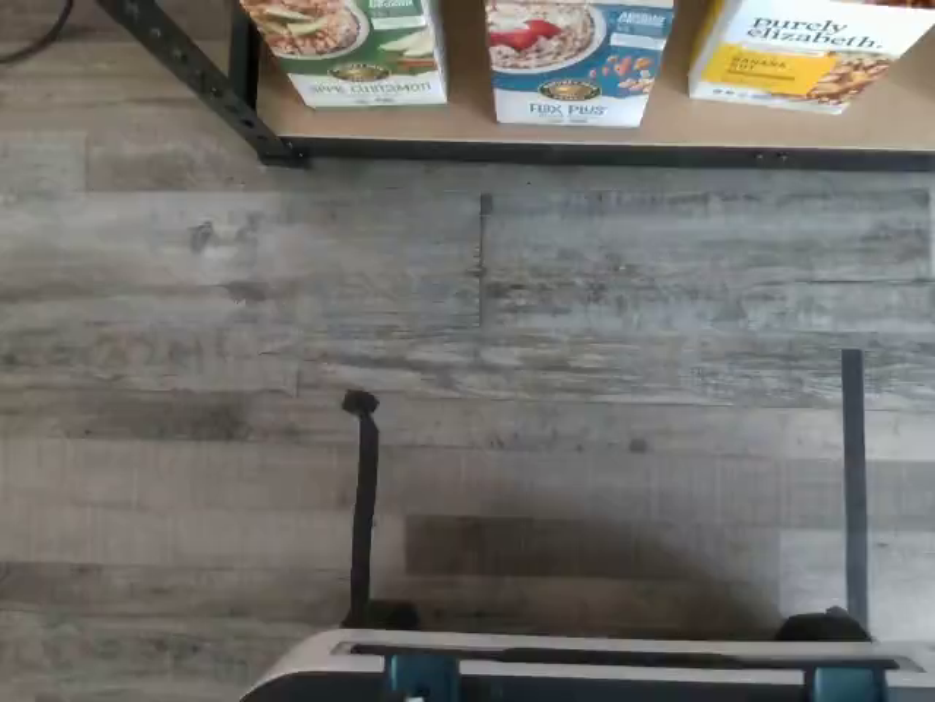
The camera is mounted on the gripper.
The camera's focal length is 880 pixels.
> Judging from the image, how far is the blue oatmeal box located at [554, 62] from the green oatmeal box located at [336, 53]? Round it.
0.17 m
